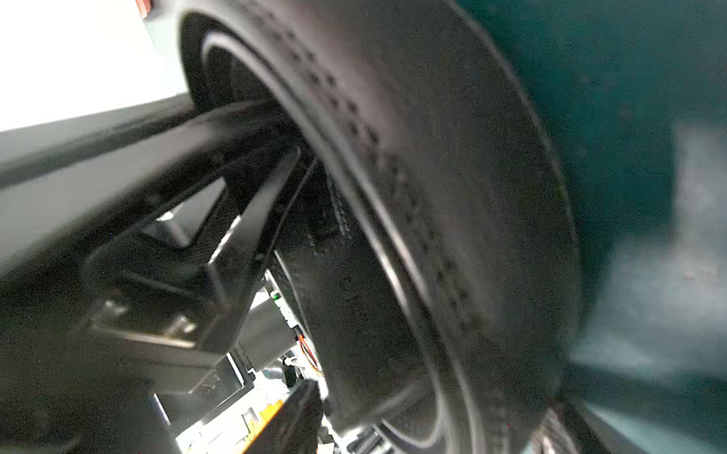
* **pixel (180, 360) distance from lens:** 9.6 centimeters.
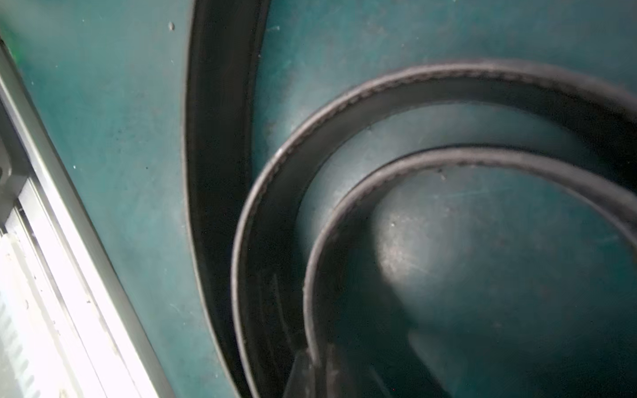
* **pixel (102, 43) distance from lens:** 16.7 centimeters.
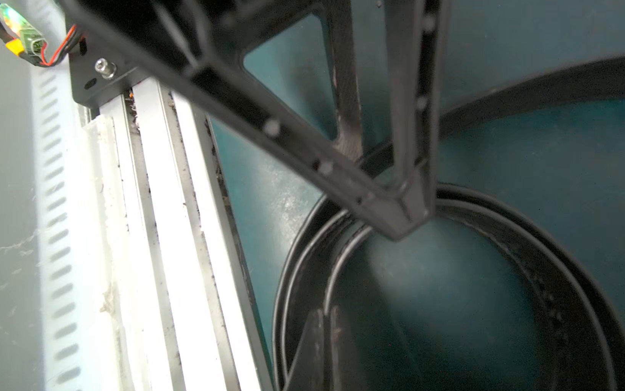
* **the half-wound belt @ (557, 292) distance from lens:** 9.9 centimeters.
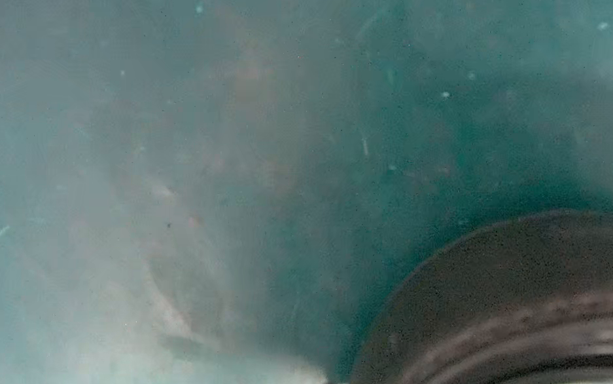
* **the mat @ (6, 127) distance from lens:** 10.0 centimeters.
